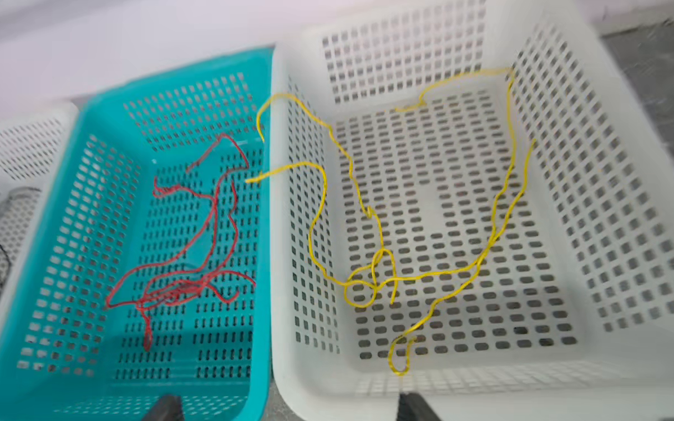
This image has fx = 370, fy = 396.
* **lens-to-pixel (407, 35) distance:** 398 mm
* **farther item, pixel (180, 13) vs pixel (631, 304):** Pixel (180, 13)
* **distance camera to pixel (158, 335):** 387 mm
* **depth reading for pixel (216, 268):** 403 mm
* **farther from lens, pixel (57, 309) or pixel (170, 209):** Pixel (170, 209)
